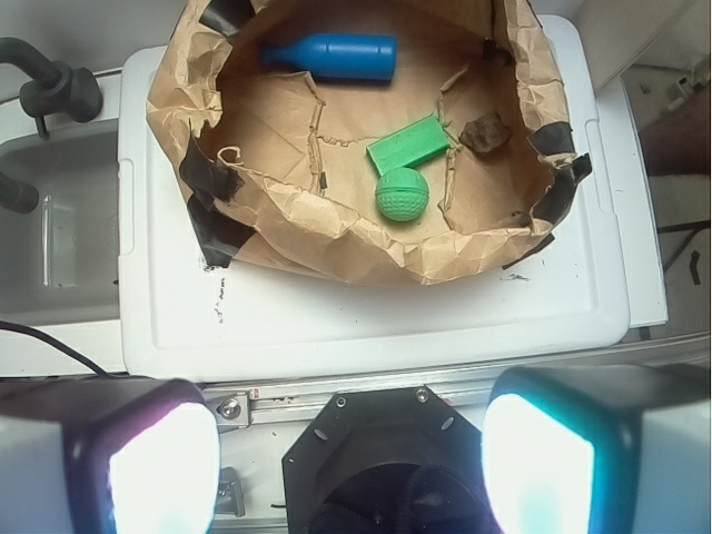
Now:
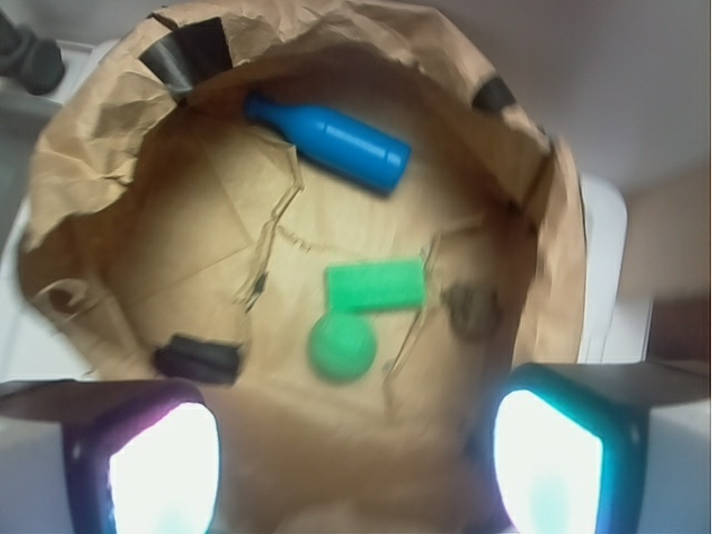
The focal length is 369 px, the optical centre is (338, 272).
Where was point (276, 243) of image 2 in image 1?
[322, 149]
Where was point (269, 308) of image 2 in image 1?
[336, 197]
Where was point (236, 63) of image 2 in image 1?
[257, 10]
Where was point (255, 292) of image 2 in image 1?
[321, 188]
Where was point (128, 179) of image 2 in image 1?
[219, 107]
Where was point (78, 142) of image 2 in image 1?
[179, 91]
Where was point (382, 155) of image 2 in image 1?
[376, 51]
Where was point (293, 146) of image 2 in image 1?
[307, 72]
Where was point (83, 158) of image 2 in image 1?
[187, 101]
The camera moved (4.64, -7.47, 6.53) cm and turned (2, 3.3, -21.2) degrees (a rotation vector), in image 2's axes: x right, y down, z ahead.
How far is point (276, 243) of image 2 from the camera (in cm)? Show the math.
Match in image 1: (322, 149)
Lens distortion: small
Without the rotation = (322, 149) rotated by (-2, -3.3, 21.2) degrees = (344, 161)
Parallax in y = 161 − 243 = -82 px
Pixels from centre = 161 − 272 = -111 px
Depth = (focal length × move down − pixels from centre × move ahead) / parallax = (369 × (-7.47) − (-111) × 6.53) / (-82) = (-2756.43 − (-724.83)) / (-82) = -2031.6 / (-82) = 24.8 cm
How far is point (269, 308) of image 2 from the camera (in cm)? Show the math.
Match in image 1: (336, 197)
Lens distortion: small
Without the rotation = (336, 197) rotated by (-2, -3.3, 21.2) degrees = (340, 210)
Parallax in y = 210 − 308 = -98 px
Pixels from centre = 210 − 272 = -62 px
Depth = (focal length × move down − pixels from centre × move ahead) / parallax = (369 × (-7.47) − (-62) × 6.53) / (-98) = (-2756.43 − (-404.86)) / (-98) = -2351.57 / (-98) = 24.0 cm
